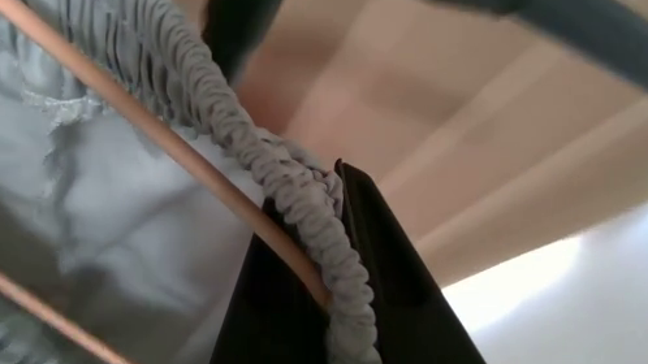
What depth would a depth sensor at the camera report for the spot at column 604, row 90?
0.529 m
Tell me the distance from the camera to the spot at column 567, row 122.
0.573 m
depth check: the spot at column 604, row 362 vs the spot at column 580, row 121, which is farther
the spot at column 604, row 362
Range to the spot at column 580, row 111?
0.556 m
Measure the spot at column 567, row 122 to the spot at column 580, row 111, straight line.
0.022 m
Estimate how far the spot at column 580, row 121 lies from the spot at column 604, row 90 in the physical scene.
0.050 m
